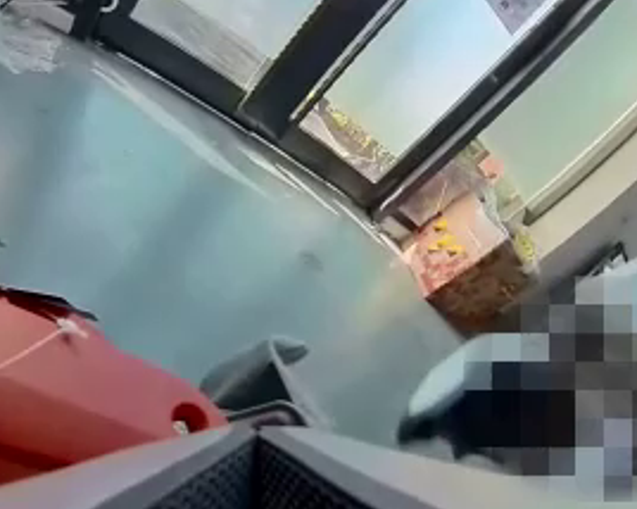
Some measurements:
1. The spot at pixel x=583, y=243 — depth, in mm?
About 2282 mm.
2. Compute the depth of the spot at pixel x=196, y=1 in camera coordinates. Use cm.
About 123.8 cm.
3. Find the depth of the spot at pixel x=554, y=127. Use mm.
About 2013 mm.
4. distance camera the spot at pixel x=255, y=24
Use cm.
About 135.4 cm.
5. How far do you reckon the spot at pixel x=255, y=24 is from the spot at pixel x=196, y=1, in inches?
About 10.5 in.
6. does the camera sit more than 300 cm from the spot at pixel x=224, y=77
No.
